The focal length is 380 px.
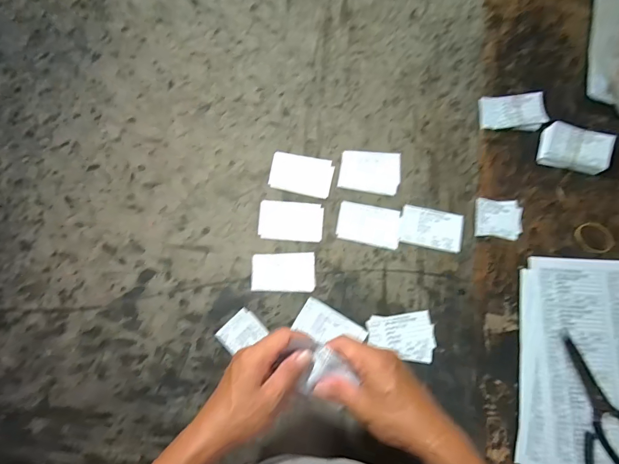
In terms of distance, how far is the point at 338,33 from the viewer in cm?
64.6

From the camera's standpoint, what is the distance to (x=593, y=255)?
0.558 meters

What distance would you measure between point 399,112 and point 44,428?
0.683 meters

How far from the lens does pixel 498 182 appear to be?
59.1 cm

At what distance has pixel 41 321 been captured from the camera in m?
0.527

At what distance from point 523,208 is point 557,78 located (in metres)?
0.241

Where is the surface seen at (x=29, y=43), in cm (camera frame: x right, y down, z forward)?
(-46.0, -31.0, 62.2)

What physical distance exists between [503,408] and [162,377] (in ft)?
1.520

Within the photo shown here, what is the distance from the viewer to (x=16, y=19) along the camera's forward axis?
0.638m

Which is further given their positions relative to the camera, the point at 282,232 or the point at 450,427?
the point at 282,232

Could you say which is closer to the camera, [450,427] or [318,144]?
[450,427]

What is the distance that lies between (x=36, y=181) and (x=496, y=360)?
726 mm

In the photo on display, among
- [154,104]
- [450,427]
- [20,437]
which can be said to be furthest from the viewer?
[154,104]

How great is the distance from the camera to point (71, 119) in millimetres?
602

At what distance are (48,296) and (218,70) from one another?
0.431 metres

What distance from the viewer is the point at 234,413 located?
33.5 centimetres

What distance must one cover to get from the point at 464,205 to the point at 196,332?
0.439 metres

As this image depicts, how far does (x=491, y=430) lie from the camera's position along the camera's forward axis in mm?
506

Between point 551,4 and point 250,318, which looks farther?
point 551,4

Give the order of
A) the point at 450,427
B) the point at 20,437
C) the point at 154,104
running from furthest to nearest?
the point at 154,104
the point at 20,437
the point at 450,427

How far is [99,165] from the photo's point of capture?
1.928 feet

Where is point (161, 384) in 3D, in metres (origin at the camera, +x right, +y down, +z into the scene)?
(-0.201, 0.206, 0.513)

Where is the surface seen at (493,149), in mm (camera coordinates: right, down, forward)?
(292, -131, 602)
